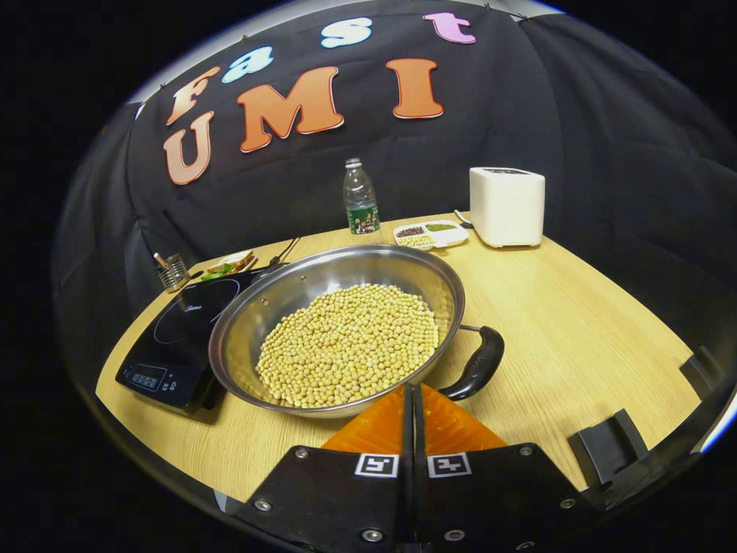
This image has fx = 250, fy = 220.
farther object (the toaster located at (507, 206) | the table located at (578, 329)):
the toaster
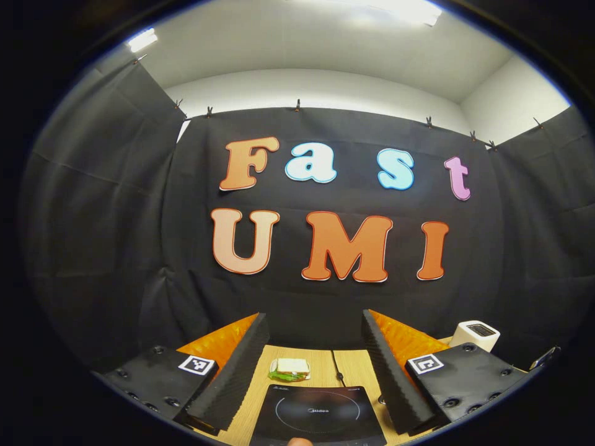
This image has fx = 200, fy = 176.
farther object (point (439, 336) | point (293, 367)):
point (439, 336)
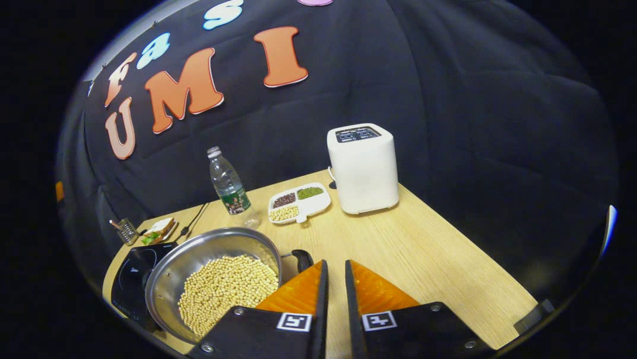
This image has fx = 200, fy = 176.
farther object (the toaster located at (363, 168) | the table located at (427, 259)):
the toaster
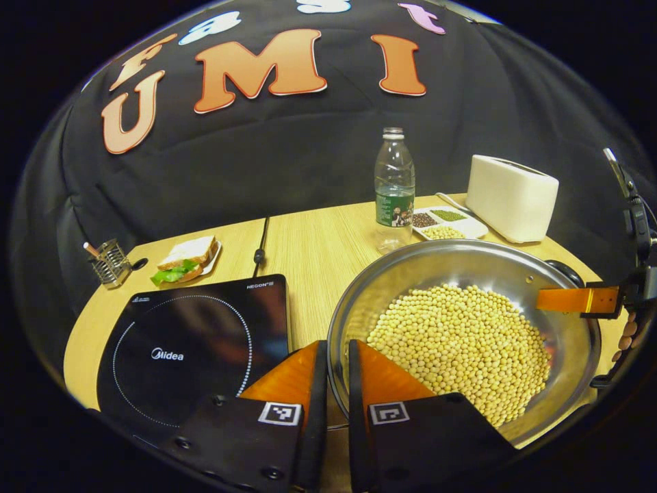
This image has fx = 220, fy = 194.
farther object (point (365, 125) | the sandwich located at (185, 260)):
point (365, 125)
